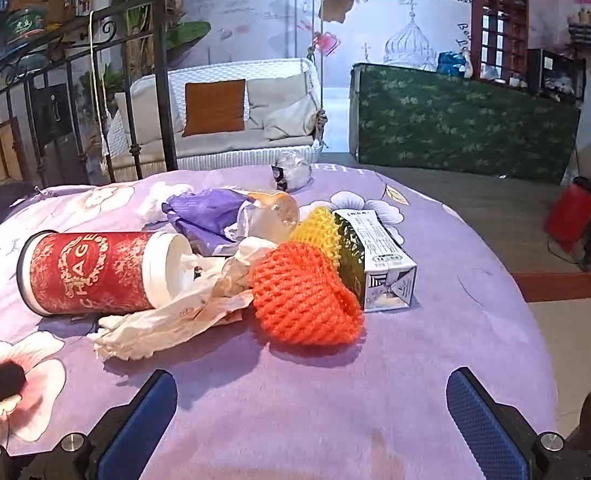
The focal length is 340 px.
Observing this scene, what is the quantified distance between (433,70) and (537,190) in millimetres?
1313

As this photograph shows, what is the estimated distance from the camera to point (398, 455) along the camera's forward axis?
0.159 m

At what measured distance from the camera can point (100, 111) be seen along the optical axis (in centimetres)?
94.2

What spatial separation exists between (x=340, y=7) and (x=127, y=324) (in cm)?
287.3

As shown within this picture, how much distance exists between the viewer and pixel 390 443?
0.546ft

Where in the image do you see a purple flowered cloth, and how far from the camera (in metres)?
(447, 320), 0.262 metres

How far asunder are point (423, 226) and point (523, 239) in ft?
4.665

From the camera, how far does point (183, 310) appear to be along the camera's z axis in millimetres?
209

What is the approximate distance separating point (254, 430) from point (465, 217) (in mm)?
1762

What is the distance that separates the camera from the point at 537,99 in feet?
6.630

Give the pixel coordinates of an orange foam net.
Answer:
(306,298)

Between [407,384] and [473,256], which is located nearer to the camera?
[407,384]

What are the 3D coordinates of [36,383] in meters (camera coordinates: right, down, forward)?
(-0.223, 0.111, 0.202)

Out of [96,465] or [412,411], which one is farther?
[412,411]

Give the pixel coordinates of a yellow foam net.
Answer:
(319, 233)

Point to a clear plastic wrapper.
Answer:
(295, 170)

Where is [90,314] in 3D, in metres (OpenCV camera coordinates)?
(-0.207, 0.068, 0.285)

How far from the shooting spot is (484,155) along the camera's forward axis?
227.2cm

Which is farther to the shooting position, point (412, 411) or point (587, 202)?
point (587, 202)

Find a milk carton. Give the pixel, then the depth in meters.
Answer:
(379, 266), 0.263 meters

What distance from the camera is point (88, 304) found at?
240 millimetres

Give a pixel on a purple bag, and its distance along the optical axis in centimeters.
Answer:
[203, 217], 33.3 centimeters

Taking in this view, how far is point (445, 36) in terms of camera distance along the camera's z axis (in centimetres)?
227.7
